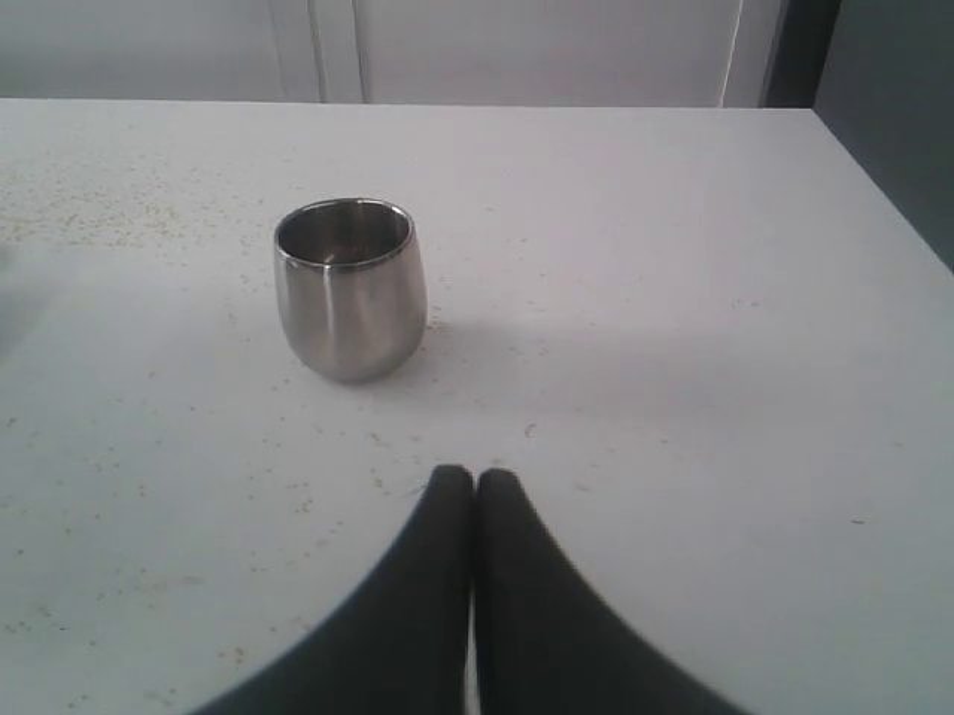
(1) Can the hand, opened 95 millimetres, get around the steel cup seen at (351, 292)?
A) No B) Yes
Solution: B
(2) How far away does the steel cup seen at (351, 292) sit from the point where this was shot?
A) 1474 millimetres B) 172 millimetres C) 352 millimetres D) 720 millimetres
Solution: C
